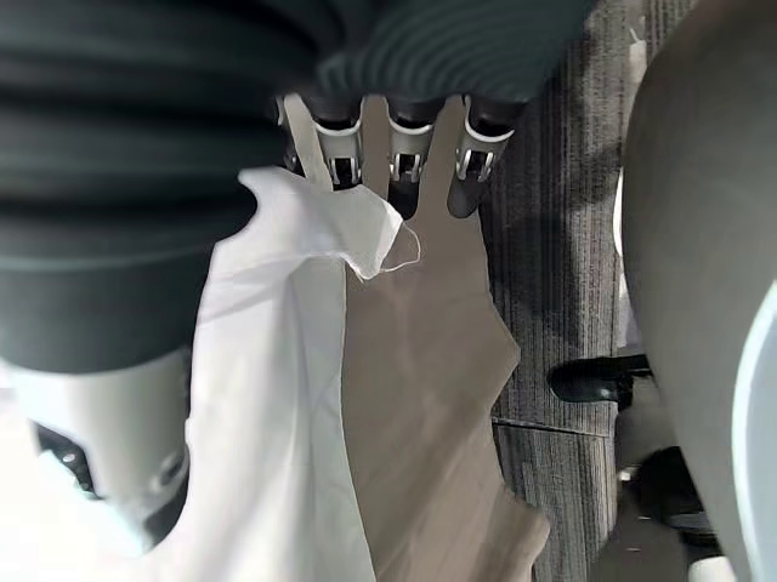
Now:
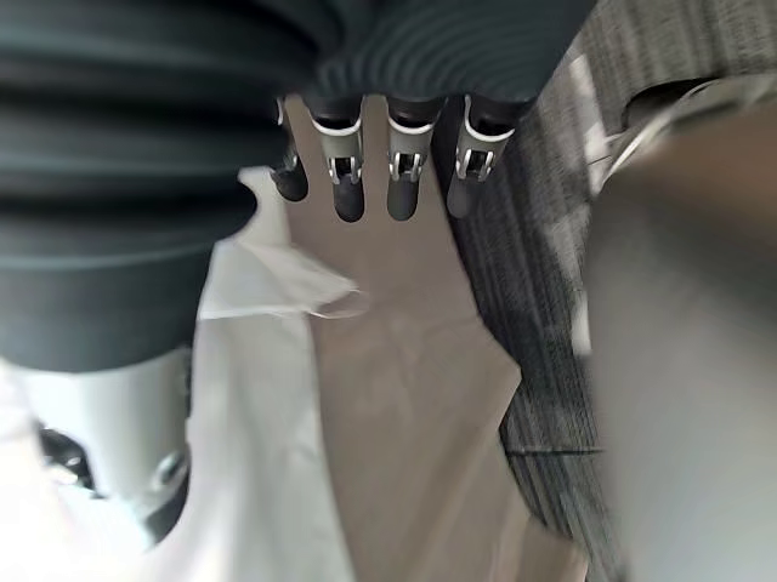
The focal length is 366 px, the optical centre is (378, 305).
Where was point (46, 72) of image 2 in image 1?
on the gripper
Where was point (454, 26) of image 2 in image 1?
on the gripper
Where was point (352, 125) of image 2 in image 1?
on the gripper
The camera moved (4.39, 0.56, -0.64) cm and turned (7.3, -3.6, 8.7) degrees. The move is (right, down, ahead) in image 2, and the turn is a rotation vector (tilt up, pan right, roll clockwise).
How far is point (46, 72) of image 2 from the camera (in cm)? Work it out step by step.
Match in image 1: it moves with the camera, so can't triangulate
Depth ≈ 3.8 cm
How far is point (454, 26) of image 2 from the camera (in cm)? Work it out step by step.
Match in image 1: it moves with the camera, so can't triangulate
Depth ≈ 6.0 cm
